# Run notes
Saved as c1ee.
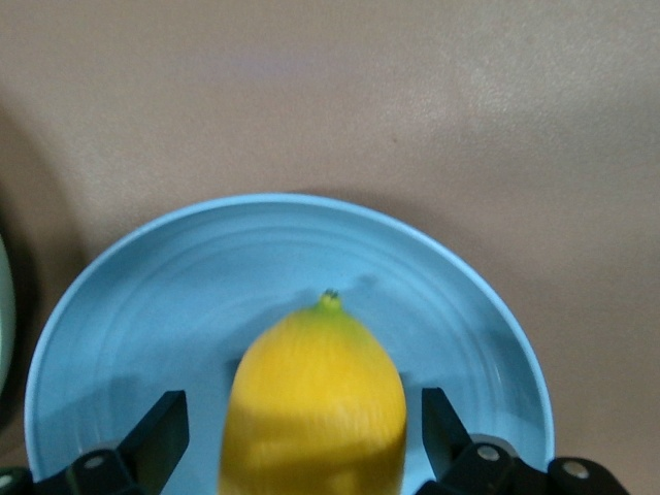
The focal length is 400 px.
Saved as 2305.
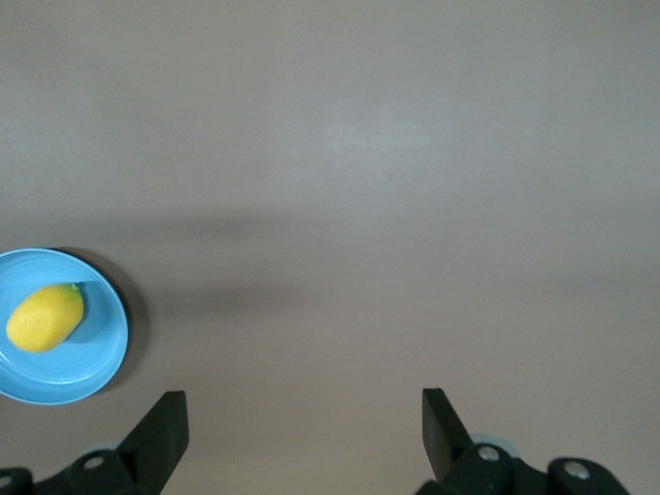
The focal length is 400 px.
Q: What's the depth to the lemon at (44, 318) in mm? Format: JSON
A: {"value_mm": 444}
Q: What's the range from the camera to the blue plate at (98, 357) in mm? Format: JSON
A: {"value_mm": 506}
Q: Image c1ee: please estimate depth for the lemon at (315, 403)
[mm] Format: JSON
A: {"value_mm": 117}
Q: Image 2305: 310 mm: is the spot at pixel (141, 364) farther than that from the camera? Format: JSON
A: {"value": true}
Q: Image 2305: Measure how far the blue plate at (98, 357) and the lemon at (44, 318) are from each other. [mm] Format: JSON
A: {"value_mm": 90}
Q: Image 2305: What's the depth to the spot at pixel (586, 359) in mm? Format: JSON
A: {"value_mm": 550}
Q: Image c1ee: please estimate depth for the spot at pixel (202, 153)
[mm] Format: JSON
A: {"value_mm": 158}
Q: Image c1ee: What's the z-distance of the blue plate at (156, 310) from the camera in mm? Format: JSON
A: {"value_mm": 165}
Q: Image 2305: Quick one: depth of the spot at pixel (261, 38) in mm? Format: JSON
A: {"value_mm": 459}
